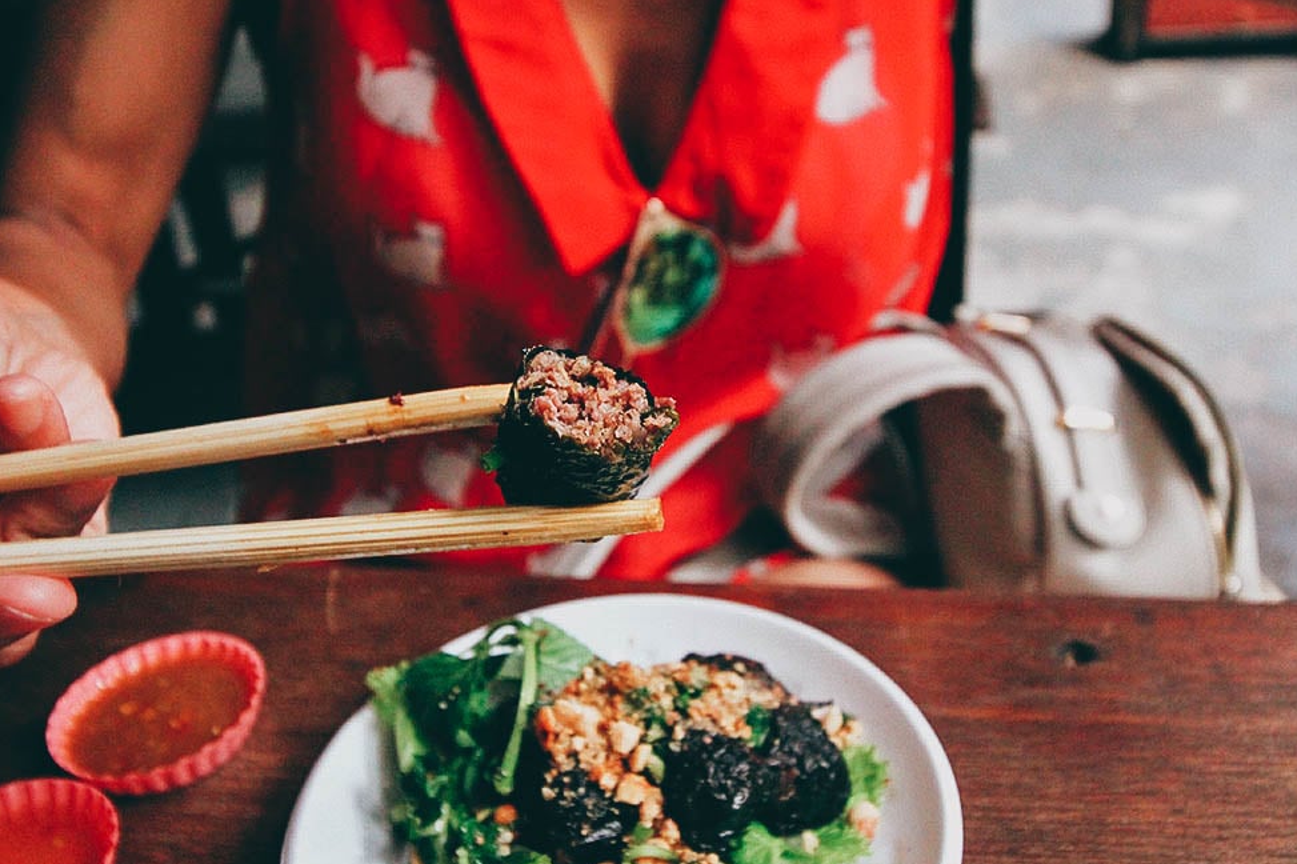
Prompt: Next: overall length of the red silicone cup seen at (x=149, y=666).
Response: 6.3 cm.

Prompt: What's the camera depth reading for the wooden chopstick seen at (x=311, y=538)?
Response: 30.0 cm.

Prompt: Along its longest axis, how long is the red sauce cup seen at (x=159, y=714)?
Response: 6.2 cm.

